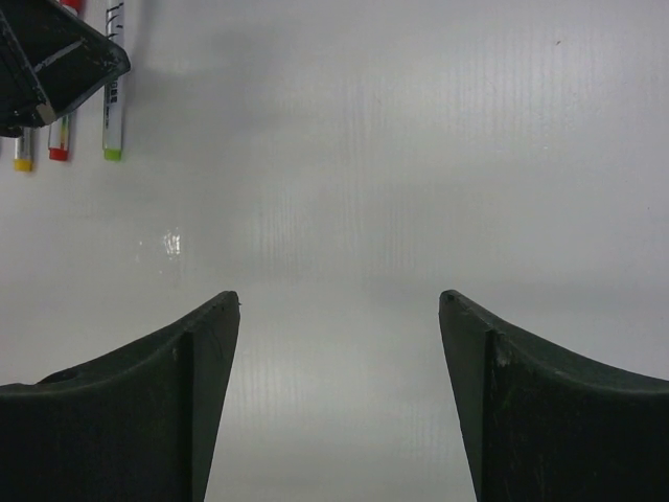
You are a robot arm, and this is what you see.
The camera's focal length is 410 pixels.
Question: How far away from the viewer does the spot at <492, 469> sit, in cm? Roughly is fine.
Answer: 10cm

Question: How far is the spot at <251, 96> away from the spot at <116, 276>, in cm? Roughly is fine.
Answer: 15cm

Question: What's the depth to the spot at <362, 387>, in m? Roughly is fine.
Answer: 0.24m

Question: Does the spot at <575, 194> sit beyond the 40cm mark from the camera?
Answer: no

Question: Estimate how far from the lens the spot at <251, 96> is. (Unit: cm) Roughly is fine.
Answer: 25cm

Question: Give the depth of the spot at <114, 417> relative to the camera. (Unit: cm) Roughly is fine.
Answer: 7cm

